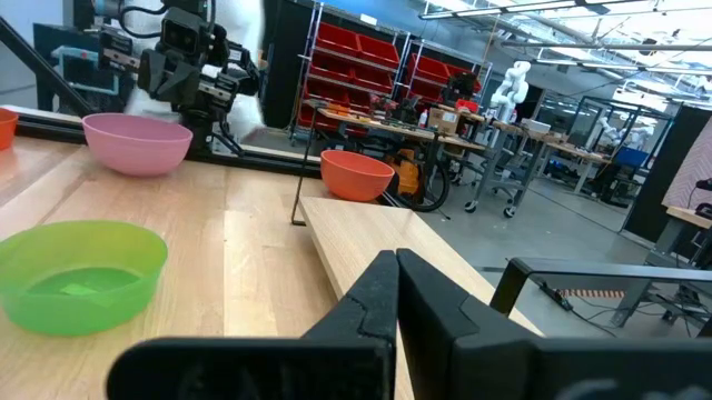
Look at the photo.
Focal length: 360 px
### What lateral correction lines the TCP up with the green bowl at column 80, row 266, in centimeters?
27.6cm left

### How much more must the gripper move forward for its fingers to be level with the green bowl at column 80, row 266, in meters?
approx. 0.200m

